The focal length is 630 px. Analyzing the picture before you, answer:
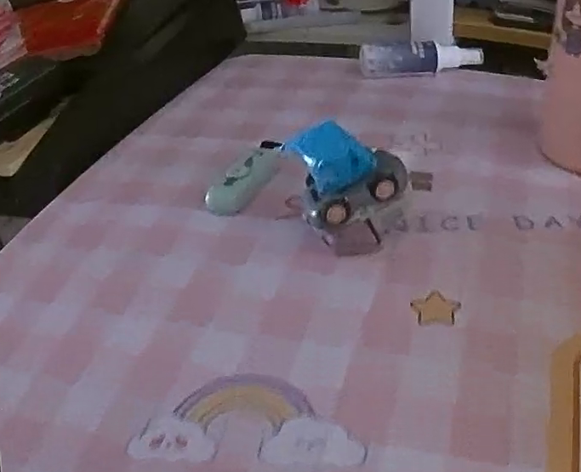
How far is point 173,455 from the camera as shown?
26.7cm

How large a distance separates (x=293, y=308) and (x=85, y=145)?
10.68 inches

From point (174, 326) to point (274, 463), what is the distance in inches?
4.23

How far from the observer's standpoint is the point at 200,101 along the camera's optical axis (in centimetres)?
59.6

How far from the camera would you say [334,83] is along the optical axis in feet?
1.972

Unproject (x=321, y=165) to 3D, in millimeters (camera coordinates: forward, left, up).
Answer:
(346, -16, 39)

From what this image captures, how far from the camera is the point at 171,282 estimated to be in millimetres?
369

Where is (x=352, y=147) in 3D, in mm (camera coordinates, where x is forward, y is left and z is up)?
(349, -33, 49)

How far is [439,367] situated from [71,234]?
0.271 m

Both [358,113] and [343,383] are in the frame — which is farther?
[358,113]

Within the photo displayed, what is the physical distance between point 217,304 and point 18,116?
327 mm

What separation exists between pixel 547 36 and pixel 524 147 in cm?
19.5

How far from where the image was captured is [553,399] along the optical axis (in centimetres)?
26.9

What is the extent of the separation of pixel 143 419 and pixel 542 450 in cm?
18.3

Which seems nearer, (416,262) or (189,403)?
(189,403)

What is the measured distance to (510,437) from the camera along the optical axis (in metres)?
0.255

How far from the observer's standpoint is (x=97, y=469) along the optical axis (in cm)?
26.5

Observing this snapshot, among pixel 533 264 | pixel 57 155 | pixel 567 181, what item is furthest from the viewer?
pixel 57 155

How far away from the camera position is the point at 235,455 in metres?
0.264

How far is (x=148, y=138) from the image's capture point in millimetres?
541

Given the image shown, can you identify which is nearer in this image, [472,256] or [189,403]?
[189,403]

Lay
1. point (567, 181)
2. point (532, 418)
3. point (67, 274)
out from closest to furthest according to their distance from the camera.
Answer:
point (532, 418), point (67, 274), point (567, 181)

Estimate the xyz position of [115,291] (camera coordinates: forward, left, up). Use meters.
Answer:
(0.370, 0.105, -0.030)
